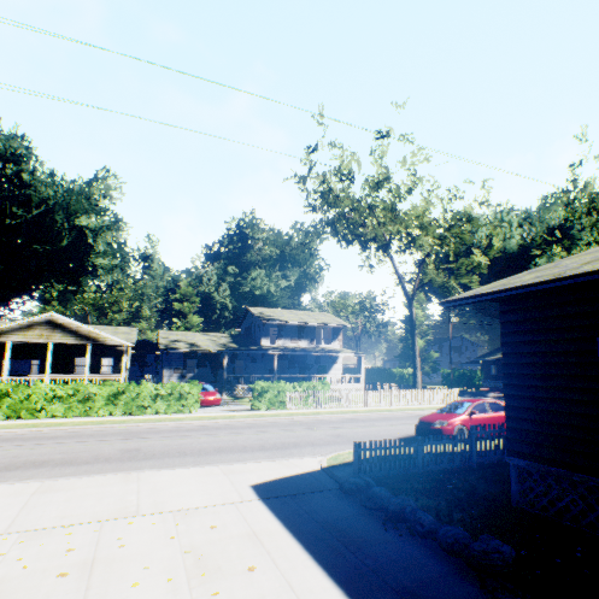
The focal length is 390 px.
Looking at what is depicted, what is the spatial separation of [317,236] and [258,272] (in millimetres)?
13947

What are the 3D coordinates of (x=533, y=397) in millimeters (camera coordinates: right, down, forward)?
(4873, 2040, 7687)

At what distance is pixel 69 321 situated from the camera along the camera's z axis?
3005 cm

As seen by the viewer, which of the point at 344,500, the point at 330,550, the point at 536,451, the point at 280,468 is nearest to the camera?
the point at 330,550

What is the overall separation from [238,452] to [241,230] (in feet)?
190

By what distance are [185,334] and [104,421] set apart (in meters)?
25.1

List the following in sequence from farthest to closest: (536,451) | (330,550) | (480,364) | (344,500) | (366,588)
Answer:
(480,364) > (344,500) > (536,451) > (330,550) > (366,588)

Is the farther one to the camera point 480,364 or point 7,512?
point 480,364

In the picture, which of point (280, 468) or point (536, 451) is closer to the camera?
point (536, 451)

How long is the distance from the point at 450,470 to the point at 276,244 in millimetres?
60727

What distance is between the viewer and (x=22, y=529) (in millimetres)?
7041

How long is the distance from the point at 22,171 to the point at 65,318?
120 ft

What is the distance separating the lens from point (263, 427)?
18.7 m

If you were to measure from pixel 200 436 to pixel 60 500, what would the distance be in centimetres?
788

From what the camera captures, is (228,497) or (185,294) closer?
(228,497)

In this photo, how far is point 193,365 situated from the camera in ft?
134

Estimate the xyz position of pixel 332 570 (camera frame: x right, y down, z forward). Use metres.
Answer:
(0.48, 3.99, 5.48)

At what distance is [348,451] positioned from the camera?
1293 cm

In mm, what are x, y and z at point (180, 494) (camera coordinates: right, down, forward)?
(-2705, 4466, 8767)

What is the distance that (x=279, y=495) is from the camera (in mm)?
8716

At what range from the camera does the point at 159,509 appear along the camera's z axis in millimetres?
7967

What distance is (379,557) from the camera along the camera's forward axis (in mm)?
5847

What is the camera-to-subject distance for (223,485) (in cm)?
943
